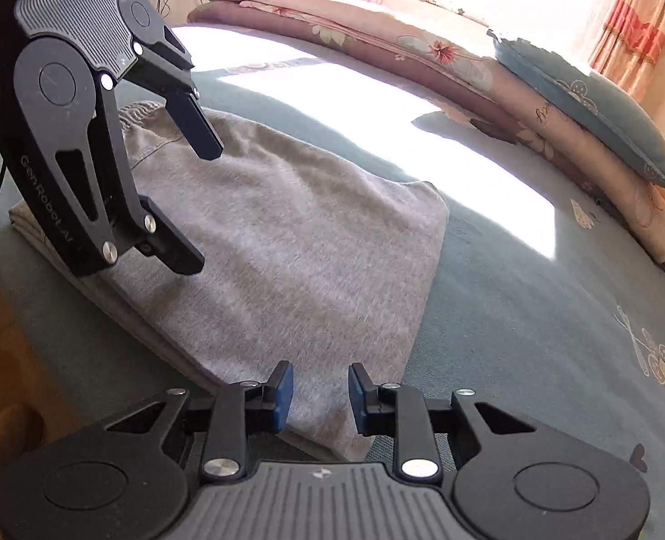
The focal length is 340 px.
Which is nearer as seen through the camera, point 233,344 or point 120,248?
point 120,248

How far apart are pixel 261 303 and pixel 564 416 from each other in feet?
0.88

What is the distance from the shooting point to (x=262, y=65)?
609mm

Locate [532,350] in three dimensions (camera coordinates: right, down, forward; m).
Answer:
(0.184, 0.070, 0.263)

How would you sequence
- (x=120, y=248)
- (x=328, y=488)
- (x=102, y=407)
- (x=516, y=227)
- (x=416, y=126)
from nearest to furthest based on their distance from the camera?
(x=328, y=488) → (x=120, y=248) → (x=102, y=407) → (x=516, y=227) → (x=416, y=126)

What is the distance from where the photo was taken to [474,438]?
6.5 cm

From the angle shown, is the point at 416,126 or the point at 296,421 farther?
the point at 416,126

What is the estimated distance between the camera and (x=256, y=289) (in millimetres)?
198

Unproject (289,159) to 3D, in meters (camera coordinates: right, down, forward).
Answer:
(-0.037, -0.099, 0.285)

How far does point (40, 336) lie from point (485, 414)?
0.821 feet

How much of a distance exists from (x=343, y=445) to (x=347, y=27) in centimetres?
115.3

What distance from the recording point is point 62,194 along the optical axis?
8.1 cm

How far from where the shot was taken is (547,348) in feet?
0.89

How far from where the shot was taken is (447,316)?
25.6 centimetres

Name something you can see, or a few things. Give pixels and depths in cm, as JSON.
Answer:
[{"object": "sheet", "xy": [378, 117], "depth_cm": 53.2}, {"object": "garment", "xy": [287, 253], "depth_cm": 22.0}]

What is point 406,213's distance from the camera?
285 millimetres

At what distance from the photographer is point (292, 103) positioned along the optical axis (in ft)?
1.56
